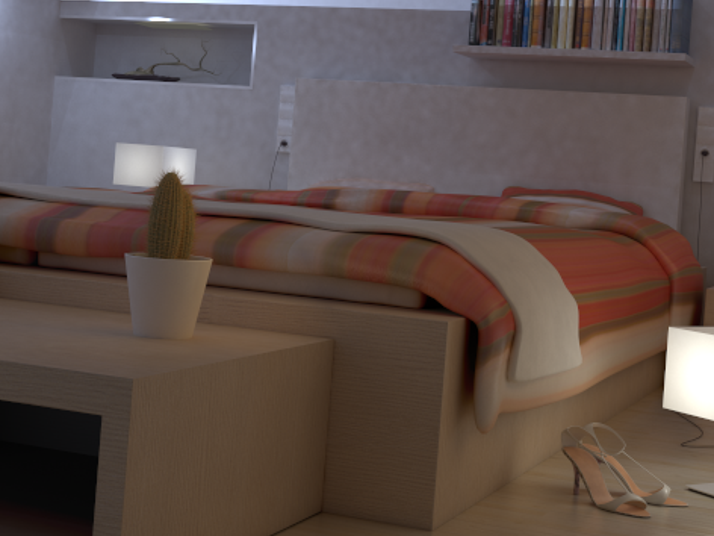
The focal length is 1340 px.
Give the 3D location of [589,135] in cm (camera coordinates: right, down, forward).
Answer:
(90, -51, 515)

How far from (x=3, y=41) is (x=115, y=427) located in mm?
4413

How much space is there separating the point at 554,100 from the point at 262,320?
3008 millimetres

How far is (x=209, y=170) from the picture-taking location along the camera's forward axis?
5.93m

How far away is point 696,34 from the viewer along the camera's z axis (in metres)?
5.07

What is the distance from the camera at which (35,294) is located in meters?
2.63

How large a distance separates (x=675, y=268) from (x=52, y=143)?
3.29 meters

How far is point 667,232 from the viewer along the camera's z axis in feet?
13.8

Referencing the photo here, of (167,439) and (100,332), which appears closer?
(167,439)

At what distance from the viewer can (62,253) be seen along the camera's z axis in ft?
8.89

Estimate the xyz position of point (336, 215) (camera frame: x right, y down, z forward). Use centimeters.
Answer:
(-4, -11, 284)

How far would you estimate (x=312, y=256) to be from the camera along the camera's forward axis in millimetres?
2495

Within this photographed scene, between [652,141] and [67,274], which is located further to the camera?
[652,141]

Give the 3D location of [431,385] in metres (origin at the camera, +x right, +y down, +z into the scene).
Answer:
(0.13, 0.20, 2.31)

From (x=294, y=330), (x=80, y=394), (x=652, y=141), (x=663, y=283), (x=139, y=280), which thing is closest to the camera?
(x=80, y=394)

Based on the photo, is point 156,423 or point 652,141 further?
point 652,141

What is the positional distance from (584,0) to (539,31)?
8.2 inches

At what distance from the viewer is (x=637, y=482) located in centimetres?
282

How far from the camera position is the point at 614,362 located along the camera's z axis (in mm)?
3291

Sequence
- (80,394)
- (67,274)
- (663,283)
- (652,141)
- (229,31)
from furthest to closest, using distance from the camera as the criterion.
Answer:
(229,31), (652,141), (663,283), (67,274), (80,394)

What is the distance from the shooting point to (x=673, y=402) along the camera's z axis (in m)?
2.75

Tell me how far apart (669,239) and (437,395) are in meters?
2.05

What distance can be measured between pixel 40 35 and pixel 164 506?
15.0ft
